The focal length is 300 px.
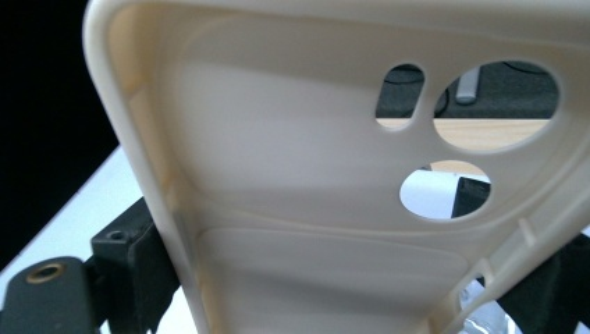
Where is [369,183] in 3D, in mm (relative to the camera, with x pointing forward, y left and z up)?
(67, -16, -4)

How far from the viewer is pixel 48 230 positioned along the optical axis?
54.1 cm

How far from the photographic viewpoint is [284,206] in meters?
0.073

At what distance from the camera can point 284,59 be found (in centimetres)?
5.3

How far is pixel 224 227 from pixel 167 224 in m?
0.014

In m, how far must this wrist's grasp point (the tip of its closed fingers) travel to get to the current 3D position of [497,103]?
1.075

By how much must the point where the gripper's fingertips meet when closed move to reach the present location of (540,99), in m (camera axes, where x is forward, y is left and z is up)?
(0.799, -0.738, 0.210)

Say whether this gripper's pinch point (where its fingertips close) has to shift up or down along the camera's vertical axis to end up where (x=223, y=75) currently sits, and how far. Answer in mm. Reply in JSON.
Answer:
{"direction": "up", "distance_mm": 23}

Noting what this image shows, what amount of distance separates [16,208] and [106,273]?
0.790 meters

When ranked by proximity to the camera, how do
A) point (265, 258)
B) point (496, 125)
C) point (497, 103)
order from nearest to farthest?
point (265, 258)
point (496, 125)
point (497, 103)

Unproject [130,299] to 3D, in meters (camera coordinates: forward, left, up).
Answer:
(0.068, 0.037, -0.030)

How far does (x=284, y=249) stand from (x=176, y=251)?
28 mm

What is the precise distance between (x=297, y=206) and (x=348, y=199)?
12 mm

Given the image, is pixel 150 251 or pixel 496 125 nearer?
pixel 150 251

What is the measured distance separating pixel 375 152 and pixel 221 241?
48 millimetres

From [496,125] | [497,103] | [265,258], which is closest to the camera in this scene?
[265,258]

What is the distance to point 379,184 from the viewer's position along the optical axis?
0.218 feet

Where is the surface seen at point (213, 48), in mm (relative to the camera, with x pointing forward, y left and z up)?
(53, 14, 21)

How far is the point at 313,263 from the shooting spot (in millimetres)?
85

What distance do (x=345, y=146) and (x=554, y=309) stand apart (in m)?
0.062

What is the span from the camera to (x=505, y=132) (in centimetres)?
31.7

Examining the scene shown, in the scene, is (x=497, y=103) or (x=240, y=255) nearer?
(x=240, y=255)

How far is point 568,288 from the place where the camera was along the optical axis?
2.64 inches

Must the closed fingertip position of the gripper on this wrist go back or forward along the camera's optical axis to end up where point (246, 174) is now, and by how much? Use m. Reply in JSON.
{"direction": "back", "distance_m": 0.044}

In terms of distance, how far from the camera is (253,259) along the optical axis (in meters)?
0.086

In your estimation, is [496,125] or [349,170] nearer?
[349,170]

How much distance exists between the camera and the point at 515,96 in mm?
951
